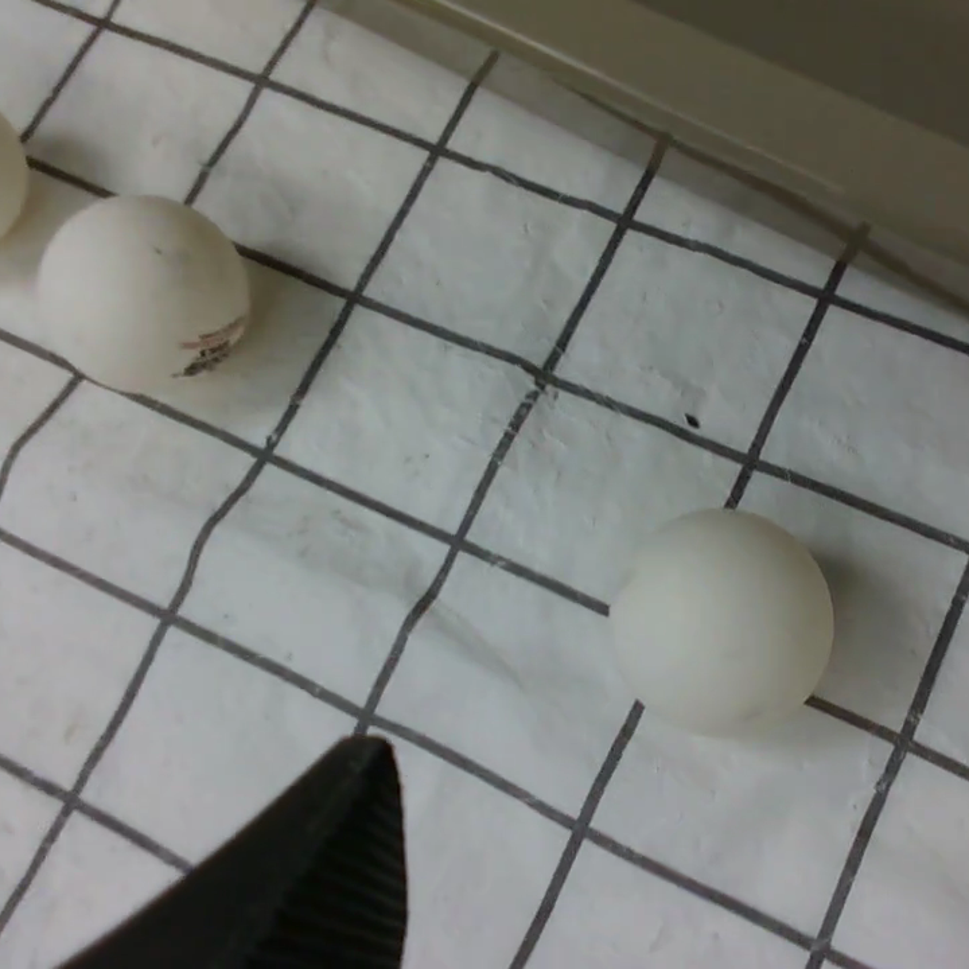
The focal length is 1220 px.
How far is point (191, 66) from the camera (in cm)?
29.4
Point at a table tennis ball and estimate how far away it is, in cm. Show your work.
Position in the image: (722, 610)
Edge pixels: (677, 724), (772, 522)
Span in pixels = √((772 - 677)² + (724 - 522)²) = 223 px
True span ≈ 3.9 cm
Depth = focal length × true span / span in pixels = 1220 × 3.9 / 223 = 21.3 cm
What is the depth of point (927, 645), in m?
0.23
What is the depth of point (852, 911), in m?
0.22
